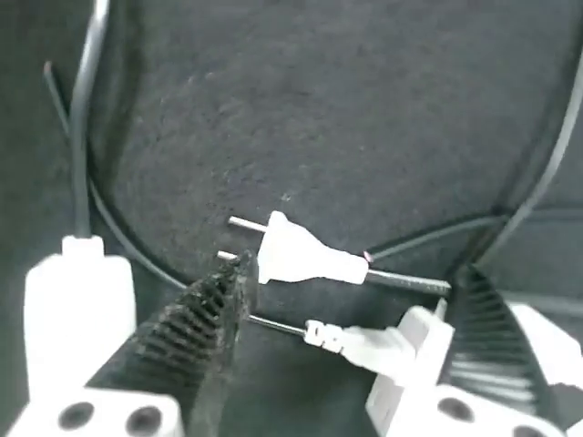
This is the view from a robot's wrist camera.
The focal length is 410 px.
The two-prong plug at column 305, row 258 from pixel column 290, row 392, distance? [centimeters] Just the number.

5.9

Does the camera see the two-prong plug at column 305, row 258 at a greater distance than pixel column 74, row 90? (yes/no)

yes

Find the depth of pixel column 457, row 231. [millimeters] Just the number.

161

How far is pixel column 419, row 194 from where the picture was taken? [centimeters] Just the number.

15.4

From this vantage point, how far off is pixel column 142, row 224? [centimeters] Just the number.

14.2

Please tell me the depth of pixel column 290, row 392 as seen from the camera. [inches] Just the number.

6.6

